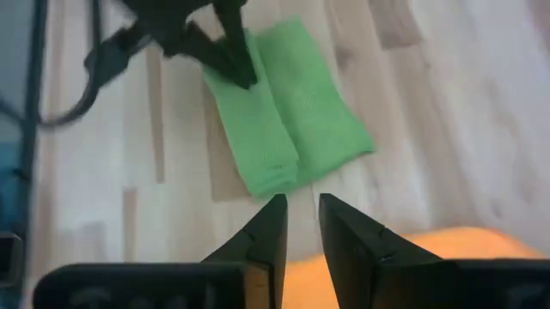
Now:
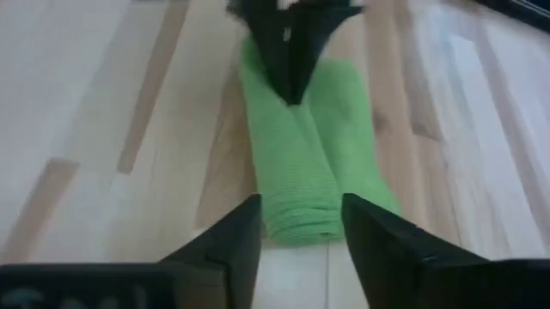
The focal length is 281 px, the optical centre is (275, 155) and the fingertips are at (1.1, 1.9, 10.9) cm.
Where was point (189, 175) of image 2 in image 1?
[199, 170]
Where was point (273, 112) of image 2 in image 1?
[236, 100]
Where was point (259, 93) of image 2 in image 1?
[221, 92]
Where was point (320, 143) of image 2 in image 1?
[277, 110]
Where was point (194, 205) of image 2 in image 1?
[208, 190]
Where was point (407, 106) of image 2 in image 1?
[374, 24]
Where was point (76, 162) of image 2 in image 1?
[135, 187]
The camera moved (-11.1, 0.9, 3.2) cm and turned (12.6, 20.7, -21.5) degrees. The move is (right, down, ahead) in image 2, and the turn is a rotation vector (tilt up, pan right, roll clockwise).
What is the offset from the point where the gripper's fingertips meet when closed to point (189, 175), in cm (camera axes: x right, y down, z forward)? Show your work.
Match in image 1: (199, 170)
Lens distortion: small
Corrected for the turn = (199, 170) rotated by (-12.6, -20.7, 21.5) degrees = (57, 184)
Disparity in x = 57 − 189 = -132 px
Pixels from centre = 57 − 275 = -218 px
Depth = (focal length × move right − pixels from centre × move ahead) / disparity = (281 × (-11.1) − (-218) × 3.2) / (-132) = (-3119.1 − (-697.6)) / (-132) = -2421.5 / (-132) = 18.3 cm
Right of the camera = (x − centre x) × depth / focal length = (189 − 275) × 18.3 / 281 = -5.6 cm
Down from the camera = (y − centre y) × depth / focal length = (175 − 155) × 18.3 / 281 = 1.3 cm
From the fingertips = (right, down, depth) − fingertips = (-5.6, 1.3, 18.3) − (1.1, 1.9, 10.9) = (-6.7, -0.6, 7.4) cm
Would closing now pinch that exact spot? no
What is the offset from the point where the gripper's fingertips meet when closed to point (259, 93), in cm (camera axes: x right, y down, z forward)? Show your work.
Match in image 1: (221, 92)
Lens distortion: small
Corrected for the turn = (221, 92) rotated by (-12.6, -20.7, 21.5) degrees = (128, 113)
Disparity in x = 128 − 259 = -131 px
Pixels from centre = 128 − 275 = -147 px
Depth = (focal length × move right − pixels from centre × move ahead) / disparity = (281 × (-11.1) − (-147) × 3.2) / (-131) = (-3119.1 − (-470.4)) / (-131) = -2648.7 / (-131) = 20.2 cm
Right of the camera = (x − centre x) × depth / focal length = (259 − 275) × 20.2 / 281 = -1.2 cm
Down from the camera = (y − centre y) × depth / focal length = (93 − 155) × 20.2 / 281 = -4.5 cm
From the fingertips = (right, down, depth) − fingertips = (-1.2, -4.5, 20.2) − (1.1, 1.9, 10.9) = (-2.3, -6.4, 9.3) cm
Would closing now pinch that exact spot? no
